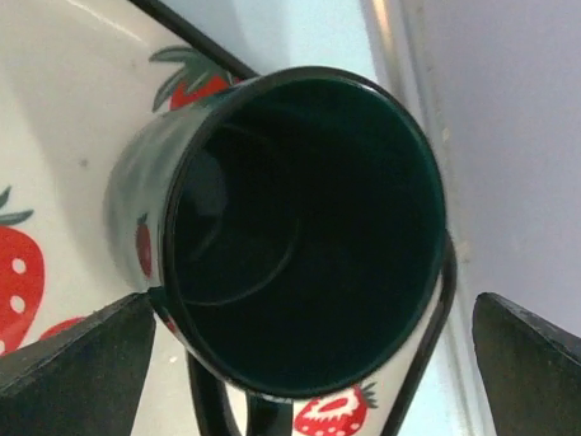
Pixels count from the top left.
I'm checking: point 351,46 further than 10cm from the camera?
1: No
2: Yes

2: Yes

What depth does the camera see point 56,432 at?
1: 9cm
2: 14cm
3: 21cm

1: 9cm

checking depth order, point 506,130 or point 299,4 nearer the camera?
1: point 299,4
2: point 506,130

1: point 299,4

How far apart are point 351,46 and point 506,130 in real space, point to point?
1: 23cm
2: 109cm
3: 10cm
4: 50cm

3: 10cm

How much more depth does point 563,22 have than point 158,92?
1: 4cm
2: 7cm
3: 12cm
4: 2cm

1: 4cm

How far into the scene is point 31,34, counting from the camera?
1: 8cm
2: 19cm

2: 19cm

